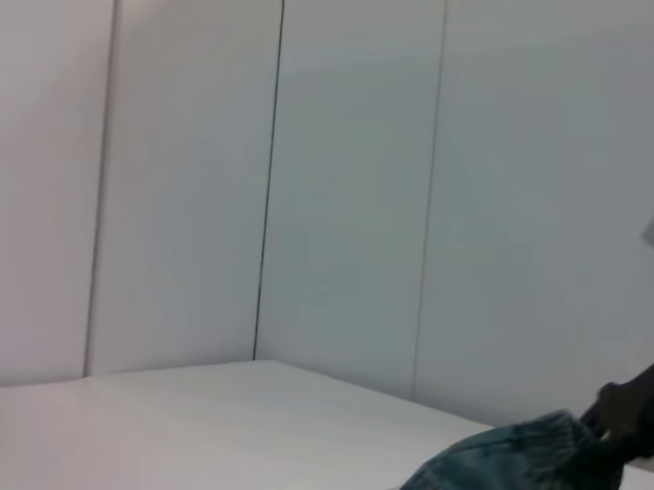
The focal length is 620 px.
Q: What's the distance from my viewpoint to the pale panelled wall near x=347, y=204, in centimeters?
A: ~121.4 cm.
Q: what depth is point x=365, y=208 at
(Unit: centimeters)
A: ~118.8 cm.
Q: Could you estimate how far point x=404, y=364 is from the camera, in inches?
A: ~44.0 in.
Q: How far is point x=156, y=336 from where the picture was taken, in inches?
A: ~45.4 in.
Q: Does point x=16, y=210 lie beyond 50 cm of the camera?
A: Yes.
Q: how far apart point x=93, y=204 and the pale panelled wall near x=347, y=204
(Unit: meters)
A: ~0.464 m.
